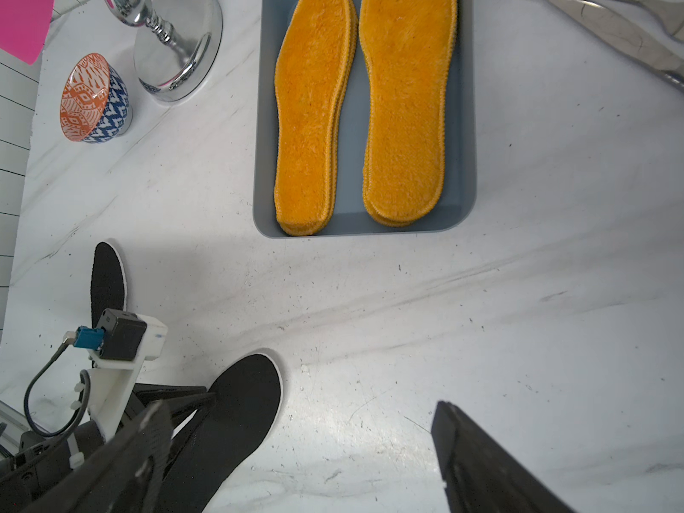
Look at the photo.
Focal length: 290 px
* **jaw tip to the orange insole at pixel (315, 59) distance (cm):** 29.9
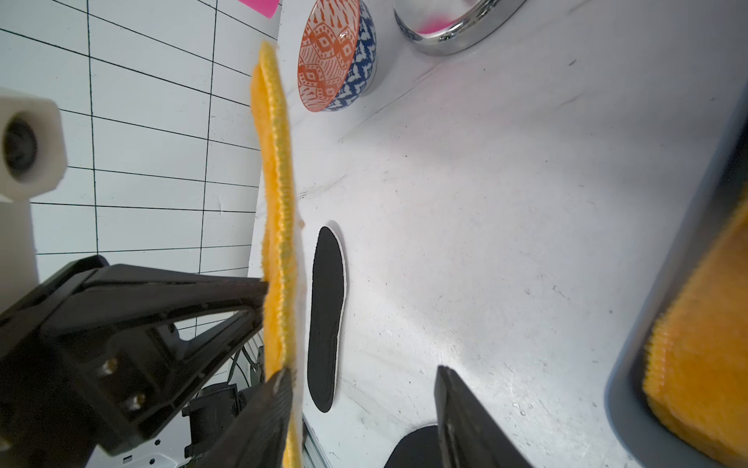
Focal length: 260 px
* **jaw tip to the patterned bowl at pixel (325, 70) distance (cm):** 32.4
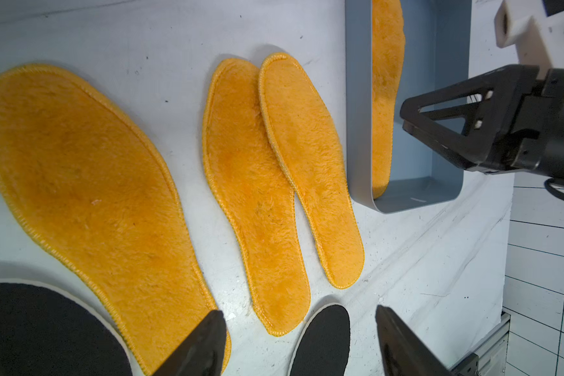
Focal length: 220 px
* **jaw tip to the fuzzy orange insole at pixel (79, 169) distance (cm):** 15.0
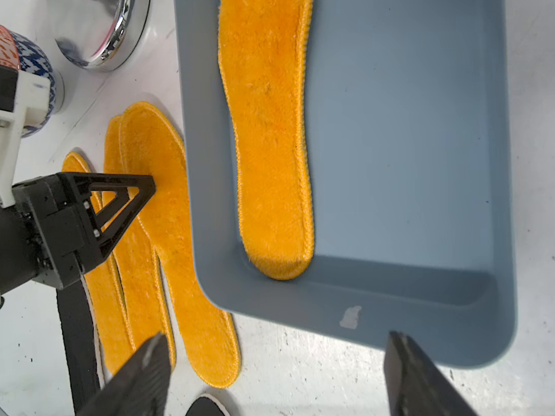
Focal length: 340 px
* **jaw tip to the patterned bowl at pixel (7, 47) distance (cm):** 43.4
